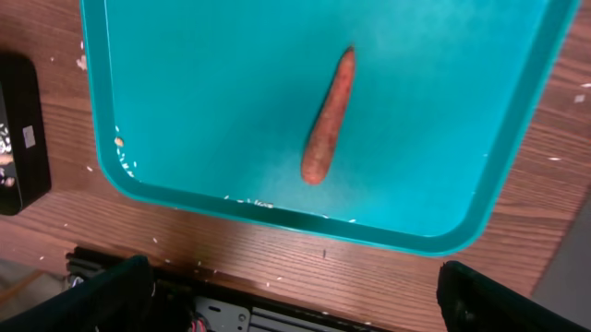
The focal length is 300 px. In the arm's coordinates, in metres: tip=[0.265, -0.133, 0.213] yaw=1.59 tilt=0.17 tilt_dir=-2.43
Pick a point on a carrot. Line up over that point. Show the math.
Carrot: pixel (319, 153)
Going straight down, the gripper lands at: (319, 138)
Gap right in the picture ≈ 0.000 m
Gap up in the picture ≈ -0.014 m
Picture right, in the arm's axes = (cos(yaw), sin(yaw)) = (cos(1.59), sin(1.59)) = (-0.019, 1.000)
Picture up, in the arm's axes = (-sin(yaw), cos(yaw)) = (-1.000, -0.019)
Move = gap right * picture right + gap up * picture up = 0.000 * (-0.019, 1.000) + (-0.014) * (-1.000, -0.019) = (0.014, 0.000) m
Goal = tip + move = (0.265, -0.133) + (0.014, 0.000) = (0.279, -0.133) m
Length of the move = sqrt(0.014^2 + 0.000^2) = 0.014 m
Lined up already (within 0.02 m)? 0.014 < 0.02, so yes
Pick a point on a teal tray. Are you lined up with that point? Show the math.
Teal tray: pixel (212, 69)
Going straight down, the gripper lands at: (319, 138)
Gap right in the picture ≈ -0.105 m
Gap up in the picture ≈ 0.059 m
Picture right, in the arm's axes = (cos(yaw), sin(yaw)) = (cos(1.59), sin(1.59)) = (-0.019, 1.000)
Picture up, in the arm's axes = (-sin(yaw), cos(yaw)) = (-1.000, -0.019)
Move = gap right * picture right + gap up * picture up = -0.105 * (-0.019, 1.000) + 0.059 * (-1.000, -0.019) = (-0.057, -0.106) m
Goal = tip + move = (0.265, -0.133) + (-0.057, -0.106) = (0.208, -0.239) m
Length of the move = sqrt((-0.057)^2 + (-0.106)^2) = 0.120 m
Lined up (within 0.02 m)? 0.120 >= 0.02, so no
